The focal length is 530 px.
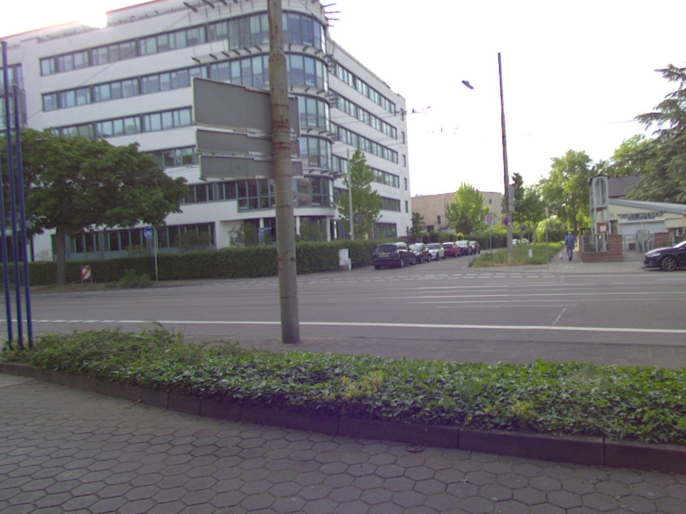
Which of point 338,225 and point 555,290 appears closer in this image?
point 555,290

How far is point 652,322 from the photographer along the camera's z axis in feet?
31.5

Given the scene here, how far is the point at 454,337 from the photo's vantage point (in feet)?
31.9

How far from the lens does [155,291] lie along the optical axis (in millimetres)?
29031

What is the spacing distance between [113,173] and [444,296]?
2383 centimetres

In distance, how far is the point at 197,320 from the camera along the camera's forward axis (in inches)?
590

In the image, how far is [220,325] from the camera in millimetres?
13679

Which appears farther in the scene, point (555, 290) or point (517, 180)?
point (517, 180)

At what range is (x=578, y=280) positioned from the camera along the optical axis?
63.9ft

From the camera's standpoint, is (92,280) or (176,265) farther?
(92,280)

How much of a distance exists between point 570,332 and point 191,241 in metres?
36.4

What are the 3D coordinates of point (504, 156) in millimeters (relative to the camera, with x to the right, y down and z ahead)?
(9218, -5576, 29575)

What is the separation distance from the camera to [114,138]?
1882 inches

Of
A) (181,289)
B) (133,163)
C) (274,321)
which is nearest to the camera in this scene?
(274,321)

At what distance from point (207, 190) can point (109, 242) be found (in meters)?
11.1

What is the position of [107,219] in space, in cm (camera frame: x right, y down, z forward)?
(-1286, -204, 3086)

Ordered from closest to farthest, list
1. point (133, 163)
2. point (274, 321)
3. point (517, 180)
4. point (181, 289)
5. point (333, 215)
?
point (274, 321) < point (181, 289) < point (133, 163) < point (517, 180) < point (333, 215)

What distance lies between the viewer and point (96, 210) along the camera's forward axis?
31.7m

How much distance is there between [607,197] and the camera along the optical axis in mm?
27371

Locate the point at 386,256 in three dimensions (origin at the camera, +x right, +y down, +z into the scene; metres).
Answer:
(2.81, -0.01, 33.35)

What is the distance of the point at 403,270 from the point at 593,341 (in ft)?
82.8

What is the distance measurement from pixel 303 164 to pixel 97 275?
1278 inches

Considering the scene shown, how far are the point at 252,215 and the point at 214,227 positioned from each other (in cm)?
367
